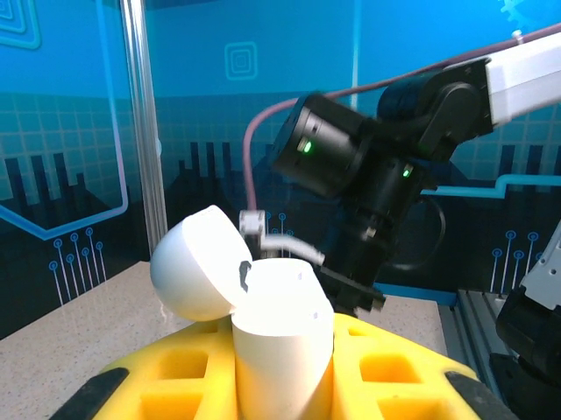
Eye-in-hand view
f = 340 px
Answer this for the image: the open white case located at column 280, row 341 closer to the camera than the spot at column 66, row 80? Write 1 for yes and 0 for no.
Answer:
1
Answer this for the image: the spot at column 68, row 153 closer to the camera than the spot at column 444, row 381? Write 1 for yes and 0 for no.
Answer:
0
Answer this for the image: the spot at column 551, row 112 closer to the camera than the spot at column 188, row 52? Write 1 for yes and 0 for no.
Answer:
1
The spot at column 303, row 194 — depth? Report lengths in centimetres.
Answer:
76.8
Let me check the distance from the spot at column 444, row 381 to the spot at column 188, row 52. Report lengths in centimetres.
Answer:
83.2
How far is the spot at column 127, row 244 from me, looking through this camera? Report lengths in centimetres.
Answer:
83.0
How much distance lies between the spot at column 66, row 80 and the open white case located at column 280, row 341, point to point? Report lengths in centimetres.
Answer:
76.4
